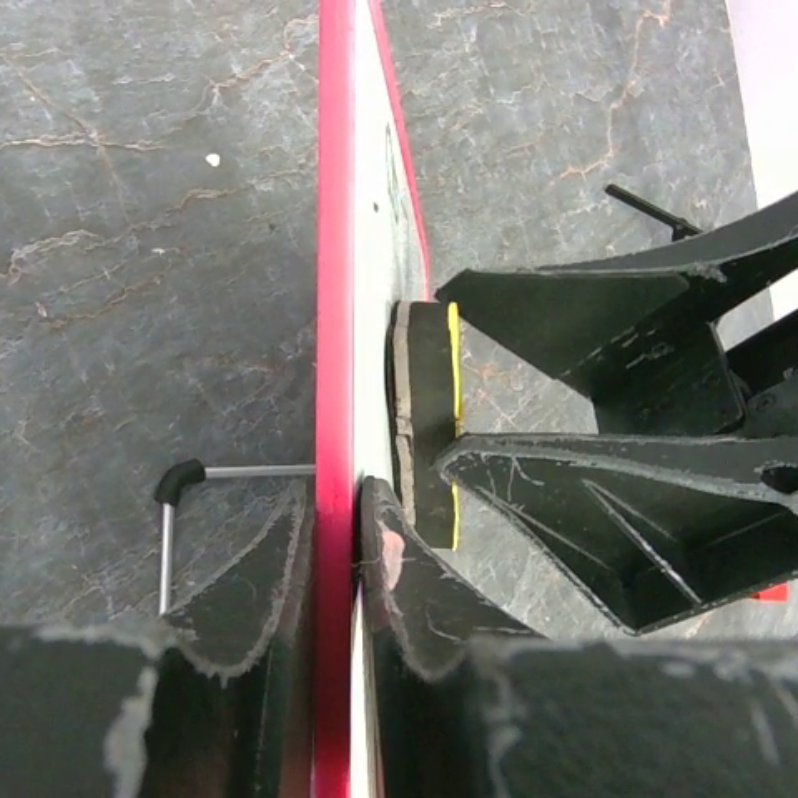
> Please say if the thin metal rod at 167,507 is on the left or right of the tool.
I'm going with left.
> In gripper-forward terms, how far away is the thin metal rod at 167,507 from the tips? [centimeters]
I'd say 8.5 centimeters.
